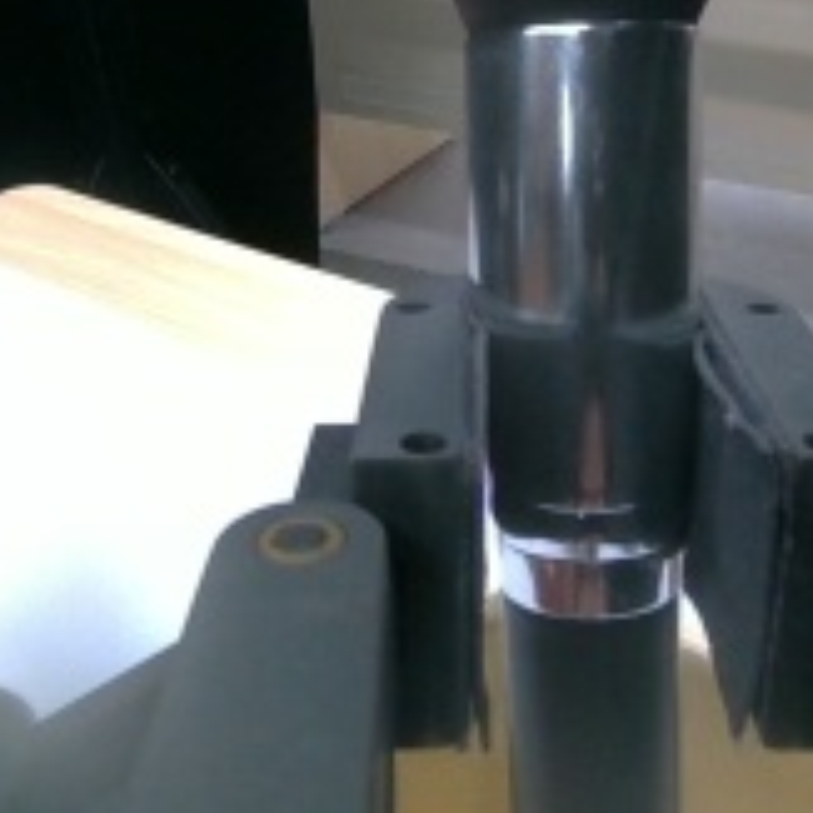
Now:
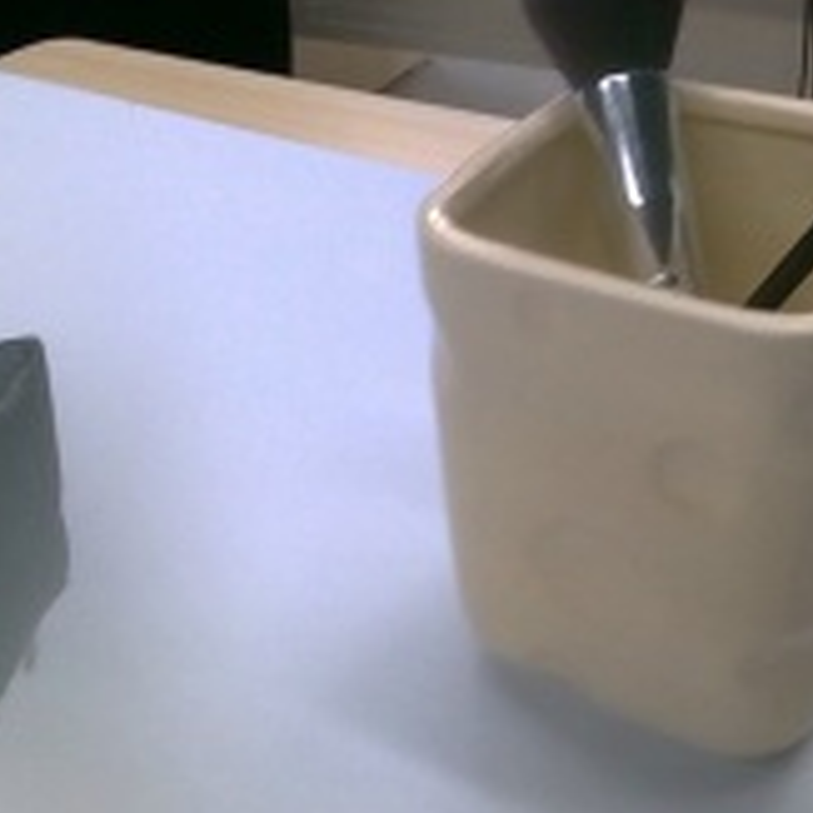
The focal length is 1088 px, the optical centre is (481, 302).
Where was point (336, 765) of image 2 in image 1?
out of view
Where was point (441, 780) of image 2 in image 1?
out of view
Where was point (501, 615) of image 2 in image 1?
out of view
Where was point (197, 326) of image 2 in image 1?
[74, 654]
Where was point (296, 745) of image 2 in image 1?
out of view
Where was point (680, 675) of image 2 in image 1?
out of view
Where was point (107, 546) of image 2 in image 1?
out of view
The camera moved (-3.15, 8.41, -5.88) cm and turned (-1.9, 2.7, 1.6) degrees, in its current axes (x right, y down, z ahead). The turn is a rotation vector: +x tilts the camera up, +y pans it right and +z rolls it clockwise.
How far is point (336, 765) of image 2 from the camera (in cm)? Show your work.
Match in image 1: out of view, so can't triangulate
Depth by eye ≈ 22.1 cm
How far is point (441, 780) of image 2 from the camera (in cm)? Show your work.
Match in image 1: out of view, so can't triangulate
Depth by eye ≈ 21.6 cm
